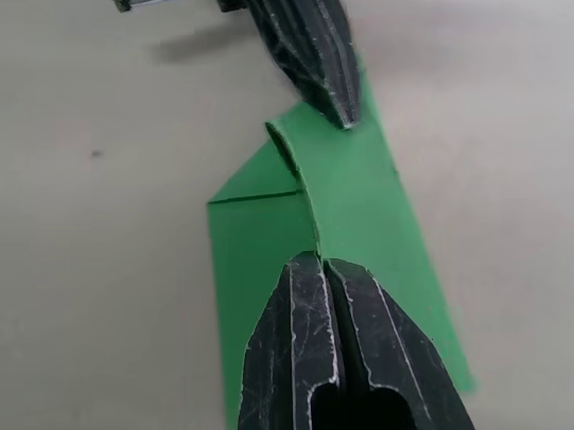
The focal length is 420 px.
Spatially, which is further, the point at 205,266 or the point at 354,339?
the point at 205,266

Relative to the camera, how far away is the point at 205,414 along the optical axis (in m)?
0.123

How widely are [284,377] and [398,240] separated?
0.086 m

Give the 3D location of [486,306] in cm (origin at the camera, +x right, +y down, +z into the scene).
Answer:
(6.6, 3.1, 13.6)

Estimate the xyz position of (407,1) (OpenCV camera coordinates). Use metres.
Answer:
(0.058, -0.103, 0.198)

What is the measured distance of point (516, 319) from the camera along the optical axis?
13.4cm

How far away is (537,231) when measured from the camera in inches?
5.78

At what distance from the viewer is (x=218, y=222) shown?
151mm

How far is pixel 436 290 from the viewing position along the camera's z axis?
0.136 metres

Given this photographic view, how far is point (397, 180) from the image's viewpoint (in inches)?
6.07

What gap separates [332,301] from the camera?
0.247 ft

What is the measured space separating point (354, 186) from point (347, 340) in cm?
8.0

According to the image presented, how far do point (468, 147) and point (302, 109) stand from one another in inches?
2.68

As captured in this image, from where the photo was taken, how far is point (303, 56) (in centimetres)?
14.0

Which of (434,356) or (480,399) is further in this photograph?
(480,399)

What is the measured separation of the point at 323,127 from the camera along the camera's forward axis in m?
0.145

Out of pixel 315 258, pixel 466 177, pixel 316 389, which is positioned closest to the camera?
pixel 316 389

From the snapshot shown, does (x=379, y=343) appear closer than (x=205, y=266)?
Yes

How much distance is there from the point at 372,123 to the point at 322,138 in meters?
0.029

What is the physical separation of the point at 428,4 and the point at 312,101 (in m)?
0.097

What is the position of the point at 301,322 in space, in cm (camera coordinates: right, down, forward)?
(0.2, 1.8, 6.8)

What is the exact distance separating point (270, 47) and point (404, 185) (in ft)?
0.235

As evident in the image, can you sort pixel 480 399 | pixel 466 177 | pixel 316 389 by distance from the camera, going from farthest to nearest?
pixel 466 177 > pixel 480 399 > pixel 316 389
